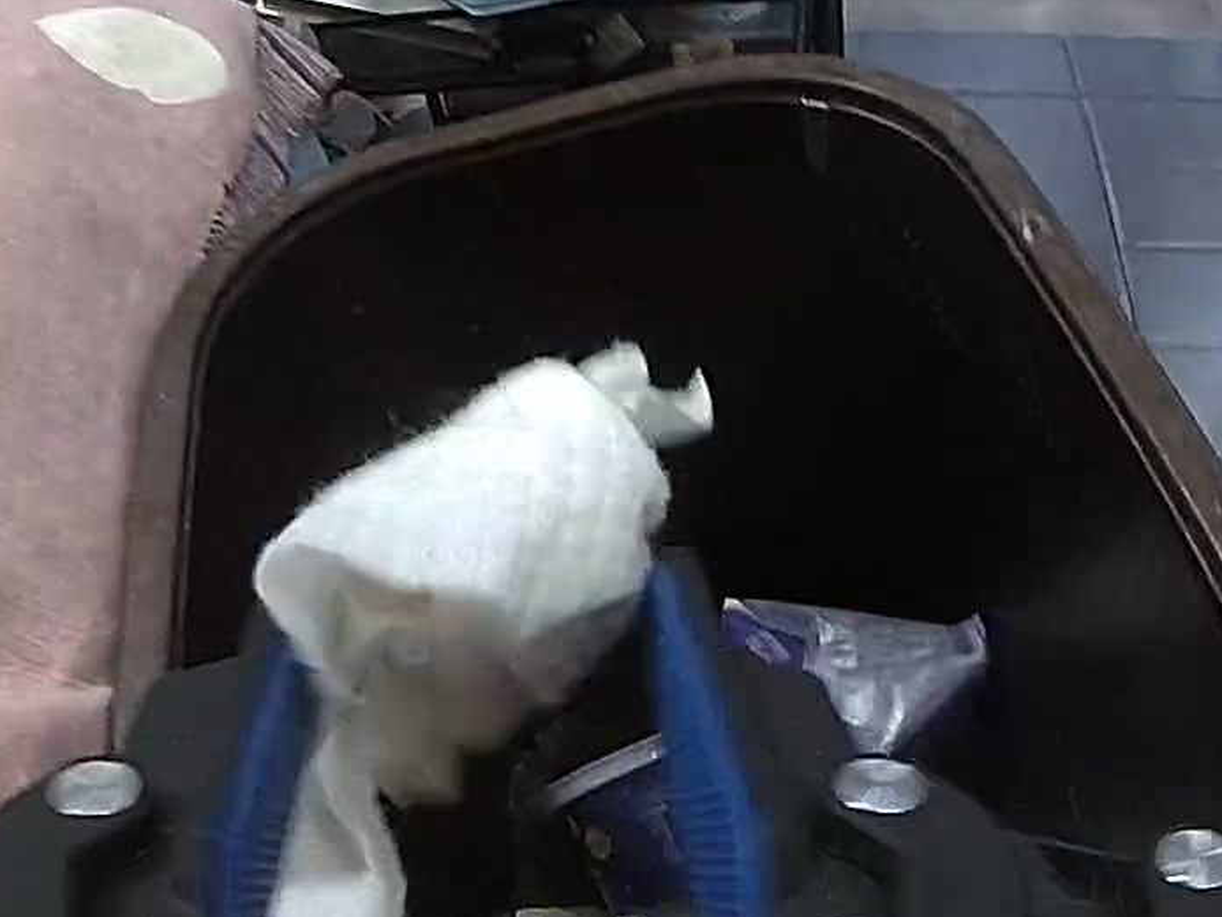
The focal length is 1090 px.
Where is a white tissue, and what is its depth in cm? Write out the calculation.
Position in the image: (468, 575)
Opposite edges: (274, 539), (521, 721)
Apparent size = sqrt((521 - 274)^2 + (721 - 539)^2) = 307 px
Physical size ≈ 3.2 cm
Depth = focal length * physical size / apparent size = 1090 * 3.2 / 307 = 11.4 cm
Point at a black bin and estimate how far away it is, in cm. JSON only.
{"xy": [949, 431], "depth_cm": 27.6}
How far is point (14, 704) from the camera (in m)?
0.17
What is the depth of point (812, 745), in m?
0.08
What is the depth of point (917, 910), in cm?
6.1
